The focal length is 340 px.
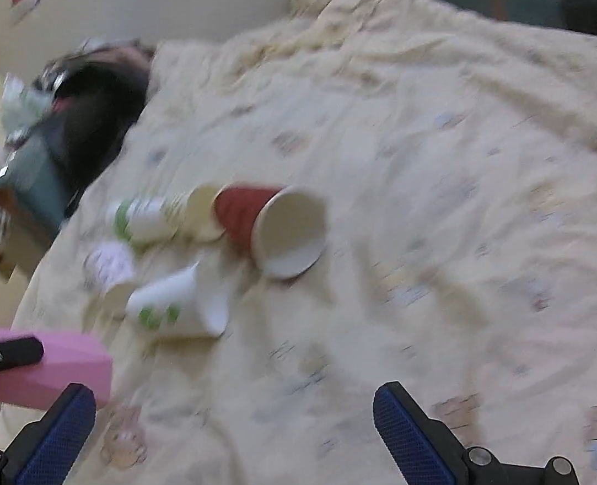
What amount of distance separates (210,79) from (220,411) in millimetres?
967

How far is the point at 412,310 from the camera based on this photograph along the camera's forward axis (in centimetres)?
27.9

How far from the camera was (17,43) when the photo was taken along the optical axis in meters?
1.035

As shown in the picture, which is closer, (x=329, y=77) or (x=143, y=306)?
(x=143, y=306)

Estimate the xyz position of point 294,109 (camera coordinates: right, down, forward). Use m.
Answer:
(0.000, -0.249, 0.602)

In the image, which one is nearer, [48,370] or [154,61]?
[48,370]

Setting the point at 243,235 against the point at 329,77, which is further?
the point at 329,77

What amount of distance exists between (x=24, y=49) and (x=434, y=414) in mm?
1984

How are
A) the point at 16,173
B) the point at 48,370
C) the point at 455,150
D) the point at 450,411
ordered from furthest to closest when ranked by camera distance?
the point at 16,173 → the point at 455,150 → the point at 450,411 → the point at 48,370

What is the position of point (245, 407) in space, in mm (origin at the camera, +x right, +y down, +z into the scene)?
(-40, 134, 251)

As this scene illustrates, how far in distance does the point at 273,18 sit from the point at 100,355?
162.2 centimetres

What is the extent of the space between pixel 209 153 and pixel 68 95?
83.4cm

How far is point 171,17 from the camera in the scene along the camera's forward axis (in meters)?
1.237

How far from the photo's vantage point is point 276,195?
30.0 cm

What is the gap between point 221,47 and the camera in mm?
1120

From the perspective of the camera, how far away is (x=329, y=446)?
0.707 ft

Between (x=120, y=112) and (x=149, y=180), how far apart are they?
2.171 feet

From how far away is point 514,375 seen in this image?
20.8 centimetres

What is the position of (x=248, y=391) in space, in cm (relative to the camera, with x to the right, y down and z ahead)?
(-3.9, 12.4, 26.2)

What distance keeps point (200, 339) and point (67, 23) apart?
168.7cm

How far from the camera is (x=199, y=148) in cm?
58.8

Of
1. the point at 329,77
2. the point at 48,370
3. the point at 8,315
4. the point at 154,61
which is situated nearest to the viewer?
the point at 48,370

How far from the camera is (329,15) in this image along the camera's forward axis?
100.6cm
